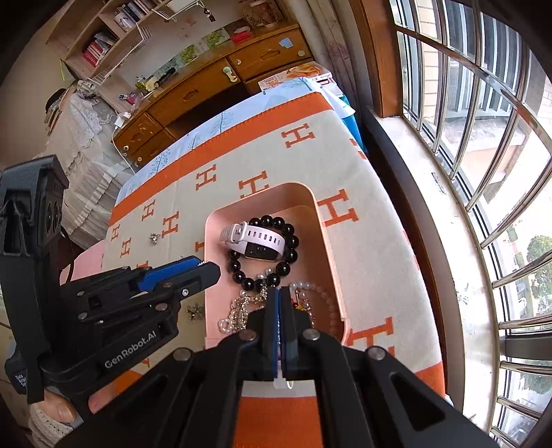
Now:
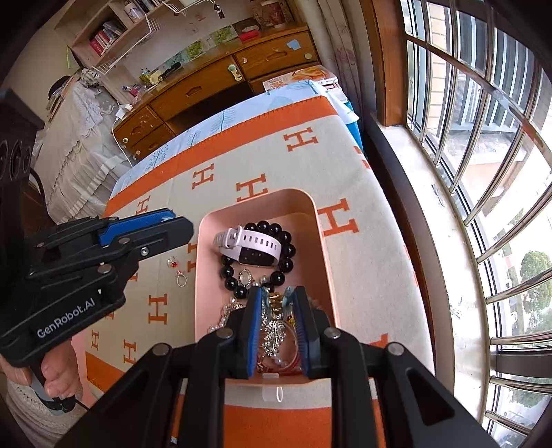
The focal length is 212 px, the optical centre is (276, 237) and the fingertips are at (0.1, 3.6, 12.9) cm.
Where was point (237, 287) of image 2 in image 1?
[244, 280]
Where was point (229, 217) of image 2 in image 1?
[234, 213]
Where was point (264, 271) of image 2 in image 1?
[269, 264]
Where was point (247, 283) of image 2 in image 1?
[254, 275]
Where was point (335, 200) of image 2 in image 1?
[334, 191]
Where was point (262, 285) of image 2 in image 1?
[268, 276]
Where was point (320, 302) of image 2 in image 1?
[325, 289]
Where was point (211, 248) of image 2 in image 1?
[218, 244]
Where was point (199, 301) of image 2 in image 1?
[209, 295]
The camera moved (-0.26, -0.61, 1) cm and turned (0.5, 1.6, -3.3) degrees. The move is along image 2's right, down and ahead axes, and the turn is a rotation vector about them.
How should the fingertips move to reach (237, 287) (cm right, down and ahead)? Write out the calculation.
In image 1: (244, 280)
Lens distortion: small
Corrected for the turn = (244, 280) rotated by (-0.5, -1.6, 3.3) degrees = (235, 280)
Parallax in y = 280 - 287 = -7 px, too small to triangulate
Depth by eye ≈ 21.4 cm
Right of the camera ≈ -4.1 cm
Down from the camera ≈ 5.2 cm
From the fingertips = (right, down, depth) - fingertips = (-4.1, 5.2, 21.4) - (0.1, 3.6, 12.9) = (-4.2, 1.6, 8.5) cm
Between the fingers? no
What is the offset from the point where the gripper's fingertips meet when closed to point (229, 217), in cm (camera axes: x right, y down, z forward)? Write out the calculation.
In image 1: (234, 213)
Lens distortion: small
Corrected for the turn = (234, 213) rotated by (-0.5, -1.6, 3.3) degrees = (229, 212)
Parallax in y = 212 - 217 = -5 px, too small to triangulate
Depth by eye ≈ 23.7 cm
Right of the camera ≈ -5.4 cm
Down from the camera ≈ -2.3 cm
From the fingertips = (right, down, depth) - fingertips = (-5.4, -2.3, 23.7) - (0.1, 3.6, 12.9) = (-5.5, -5.9, 10.8) cm
Between the fingers? no
